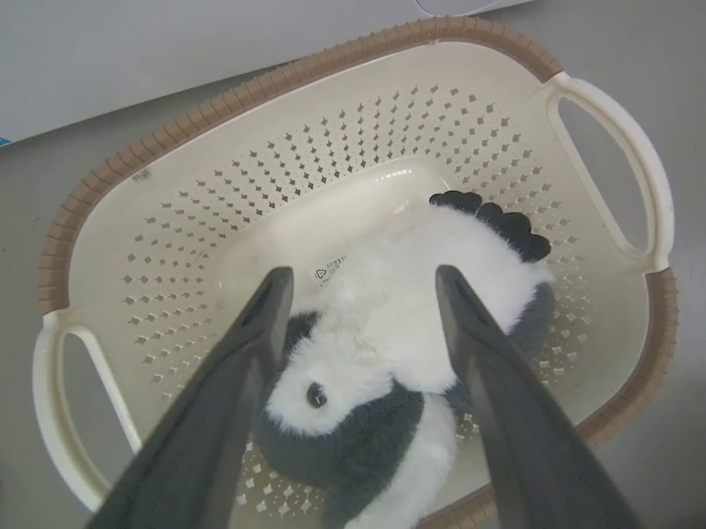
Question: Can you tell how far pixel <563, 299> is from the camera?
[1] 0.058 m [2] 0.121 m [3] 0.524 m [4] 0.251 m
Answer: [4]

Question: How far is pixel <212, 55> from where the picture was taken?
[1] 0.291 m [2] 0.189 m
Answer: [1]

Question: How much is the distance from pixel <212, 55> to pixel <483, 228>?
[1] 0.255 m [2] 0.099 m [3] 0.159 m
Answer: [1]

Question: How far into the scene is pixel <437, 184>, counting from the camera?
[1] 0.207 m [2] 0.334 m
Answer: [2]

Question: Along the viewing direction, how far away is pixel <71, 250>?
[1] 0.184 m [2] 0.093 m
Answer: [1]

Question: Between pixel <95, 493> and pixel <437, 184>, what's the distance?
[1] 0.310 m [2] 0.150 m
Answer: [1]

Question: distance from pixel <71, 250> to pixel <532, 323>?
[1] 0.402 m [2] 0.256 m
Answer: [2]

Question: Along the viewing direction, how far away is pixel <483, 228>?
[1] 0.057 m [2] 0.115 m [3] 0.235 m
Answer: [3]

